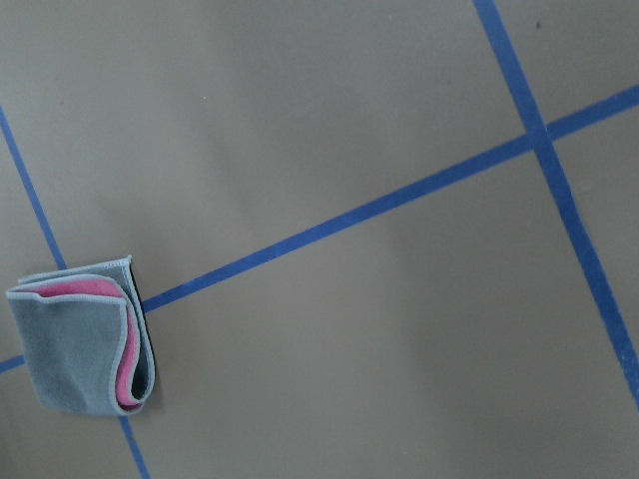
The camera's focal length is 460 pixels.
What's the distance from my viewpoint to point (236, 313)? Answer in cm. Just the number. 35.9
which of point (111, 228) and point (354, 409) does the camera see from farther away point (111, 228)
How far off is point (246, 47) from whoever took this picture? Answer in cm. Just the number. 32.8
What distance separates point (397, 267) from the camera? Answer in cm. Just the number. 30.8
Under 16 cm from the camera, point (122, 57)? No
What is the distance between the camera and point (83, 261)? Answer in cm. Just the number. 41.2
